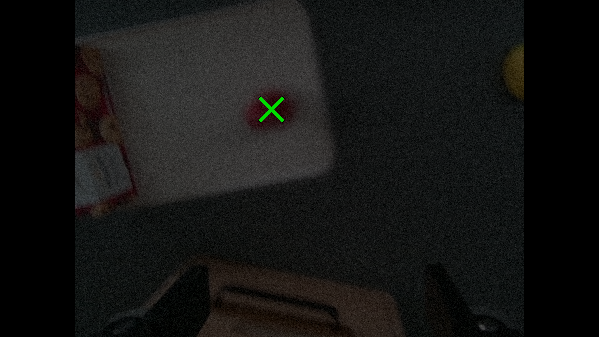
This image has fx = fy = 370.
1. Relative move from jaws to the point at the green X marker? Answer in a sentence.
I'd say 69 mm left, 60 mm up and 291 mm forward.
